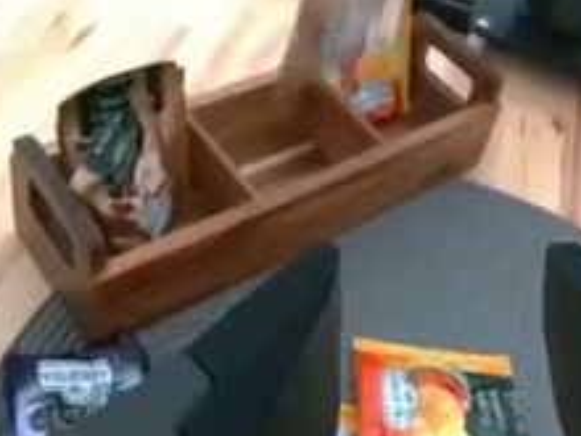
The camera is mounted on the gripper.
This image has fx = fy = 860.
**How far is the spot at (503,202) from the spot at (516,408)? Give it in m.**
Straight line: 0.132 metres.

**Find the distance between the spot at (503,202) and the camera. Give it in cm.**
Somewhere near 47.9 centimetres.

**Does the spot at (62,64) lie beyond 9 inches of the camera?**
yes

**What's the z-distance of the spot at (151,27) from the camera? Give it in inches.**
Close to 20.7 inches.

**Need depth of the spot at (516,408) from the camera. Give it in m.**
It's 0.389 metres away.

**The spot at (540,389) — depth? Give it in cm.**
Approximately 40.4 centimetres.

